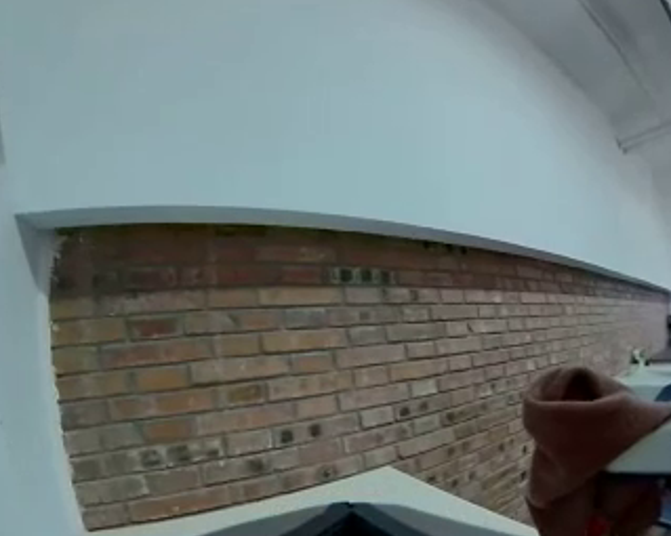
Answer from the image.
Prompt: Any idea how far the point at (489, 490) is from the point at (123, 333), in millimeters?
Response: about 1321 millimeters

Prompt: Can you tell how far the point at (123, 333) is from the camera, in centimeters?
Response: about 65.2 centimeters

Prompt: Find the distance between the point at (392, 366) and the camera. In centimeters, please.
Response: about 91.1 centimeters

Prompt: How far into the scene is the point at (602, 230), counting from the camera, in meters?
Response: about 1.659 meters

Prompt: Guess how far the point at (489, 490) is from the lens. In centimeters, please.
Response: about 93.8 centimeters

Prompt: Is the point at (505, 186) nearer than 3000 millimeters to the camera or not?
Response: yes

